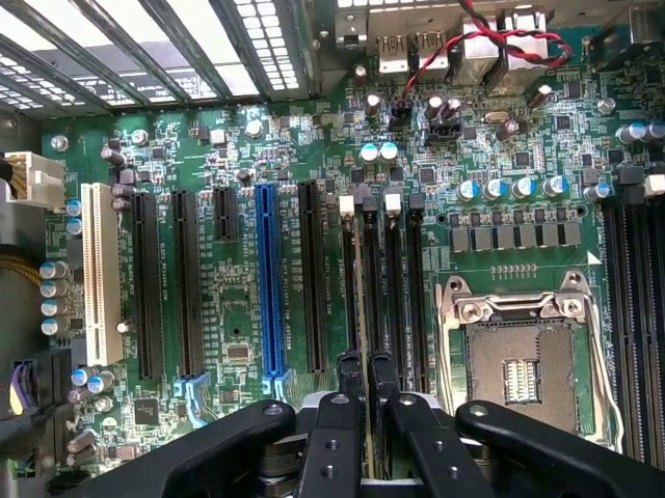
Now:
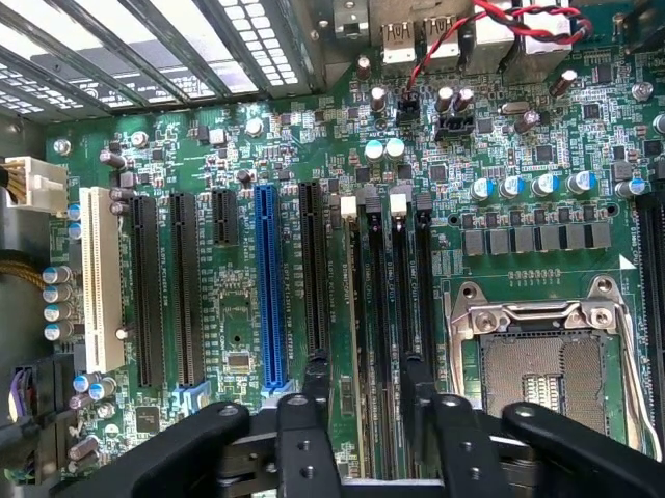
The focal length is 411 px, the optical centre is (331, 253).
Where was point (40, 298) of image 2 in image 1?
[36, 293]
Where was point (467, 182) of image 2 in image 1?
[453, 184]
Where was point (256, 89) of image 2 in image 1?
[257, 92]
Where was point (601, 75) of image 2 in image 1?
[571, 90]
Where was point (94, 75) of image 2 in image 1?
[100, 72]
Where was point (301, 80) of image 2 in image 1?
[302, 85]
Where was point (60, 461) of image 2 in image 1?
[58, 454]
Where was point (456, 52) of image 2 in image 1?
[445, 65]
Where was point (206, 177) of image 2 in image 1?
[206, 176]
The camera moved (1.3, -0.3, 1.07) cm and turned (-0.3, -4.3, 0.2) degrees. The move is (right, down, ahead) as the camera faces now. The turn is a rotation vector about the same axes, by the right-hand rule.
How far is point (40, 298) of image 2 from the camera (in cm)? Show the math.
Match in image 1: (36, 293)
Lens distortion: small
Corrected for the turn = (36, 293) rotated by (0.3, 4.3, -0.2) degrees = (81, 290)
Shift in x = 81 - 40 = 41 px
Pixels from centre = 81 - 331 = -250 px
Depth = (focal length * move right - pixels from centre * move ahead) / shift = (411 * 1.3 - (-250) * 1.07) / 41 = (534.3 - (-267.5)) / 41 = 801.8 / 41 = 19.6 cm
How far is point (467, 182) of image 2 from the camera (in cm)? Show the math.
Match in image 1: (453, 184)
Lens distortion: small
Corrected for the turn = (453, 184) rotated by (0.3, 4.3, -0.2) degrees = (487, 179)
Shift in x = 487 - 467 = 20 px
Pixels from centre = 487 - 331 = 156 px
Depth = (focal length * move right - pixels from centre * move ahead) / shift = (411 * 1.3 - 156 * 1.07) / 20 = (534.3 - 166.92) / 20 = 367.38 / 20 = 18.4 cm
